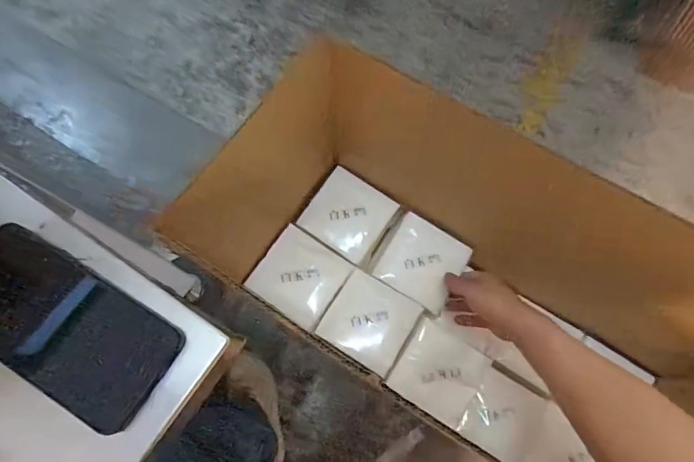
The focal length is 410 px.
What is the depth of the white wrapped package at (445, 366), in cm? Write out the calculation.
Edge pixels: (404, 349), (476, 392)
Actual span ≈ 11.9 cm
Span in pixels = √((476 − 404)² + (392 − 349)²) = 84 px
Depth = focal length × actual span / span in pixels = 410 × 11.9 / 84 = 58.1 cm
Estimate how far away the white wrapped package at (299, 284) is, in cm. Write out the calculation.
Edge pixels: (266, 253), (333, 299)
Actual span ≈ 11.9 cm
Span in pixels = √((333 − 266)² + (299 − 253)²) = 81 px
Depth = focal length × actual span / span in pixels = 410 × 11.9 / 81 = 60.2 cm
